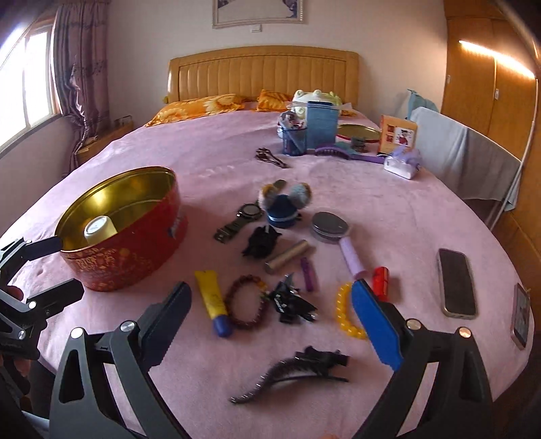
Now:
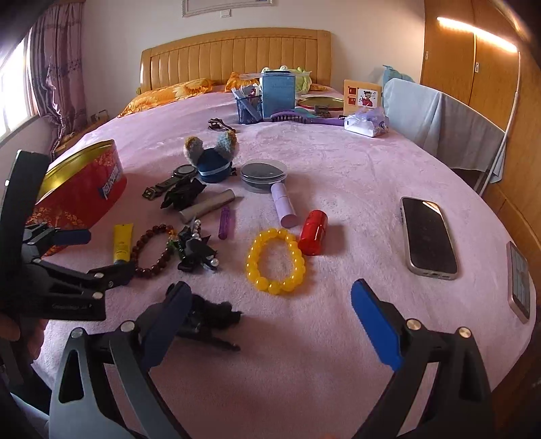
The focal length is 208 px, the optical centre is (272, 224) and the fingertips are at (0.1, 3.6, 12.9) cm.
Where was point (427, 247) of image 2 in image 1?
[456, 293]
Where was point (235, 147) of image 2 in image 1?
[310, 199]
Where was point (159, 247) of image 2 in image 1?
[252, 299]
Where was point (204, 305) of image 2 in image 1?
[317, 353]
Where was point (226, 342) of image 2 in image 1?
[338, 378]
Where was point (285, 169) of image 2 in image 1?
[346, 219]
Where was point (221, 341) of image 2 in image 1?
[336, 378]
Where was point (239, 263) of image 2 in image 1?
[330, 314]
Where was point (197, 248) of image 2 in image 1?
[299, 305]
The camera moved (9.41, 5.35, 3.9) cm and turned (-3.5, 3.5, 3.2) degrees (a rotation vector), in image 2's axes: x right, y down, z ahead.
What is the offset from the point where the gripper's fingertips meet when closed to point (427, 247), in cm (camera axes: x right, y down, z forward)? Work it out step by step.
Match in image 1: (456, 293)
Lens distortion: too large to triangulate
Depth by eye ≈ 20.1 cm
Right of the camera ≈ 19.0 cm
Down from the camera ≈ 2.7 cm
Offset = (right, down, depth) − fingertips = (19.0, 2.7, 20.1) − (0.1, 3.6, 12.9) = (18.9, -0.9, 7.2) cm
Between the fingers? no
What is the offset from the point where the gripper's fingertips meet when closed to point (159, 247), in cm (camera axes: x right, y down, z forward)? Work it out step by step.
Match in image 1: (252, 299)
Lens distortion: too large to triangulate
Depth by eye ≈ 21.1 cm
Right of the camera ≈ -13.0 cm
Down from the camera ≈ 2.6 cm
Offset = (right, down, depth) − fingertips = (-13.0, 2.6, 21.1) − (0.1, 3.6, 12.9) = (-13.1, -1.0, 8.2) cm
Between the fingers? no
